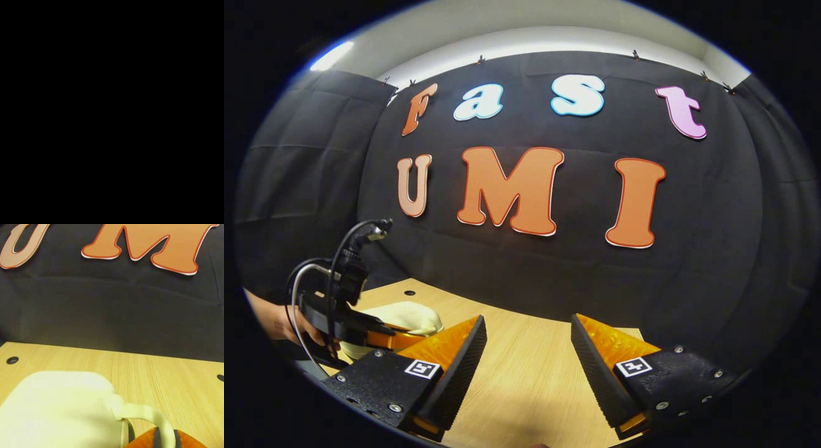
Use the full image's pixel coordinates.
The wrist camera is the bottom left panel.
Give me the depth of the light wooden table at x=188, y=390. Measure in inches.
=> 18.4 inches
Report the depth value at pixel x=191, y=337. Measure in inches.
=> 23.8 inches
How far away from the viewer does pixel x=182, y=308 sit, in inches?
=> 21.4 inches
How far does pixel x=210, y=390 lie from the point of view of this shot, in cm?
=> 46.0 centimeters
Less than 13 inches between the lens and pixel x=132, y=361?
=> no
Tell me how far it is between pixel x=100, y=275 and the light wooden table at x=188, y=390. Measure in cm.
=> 54.7 centimeters
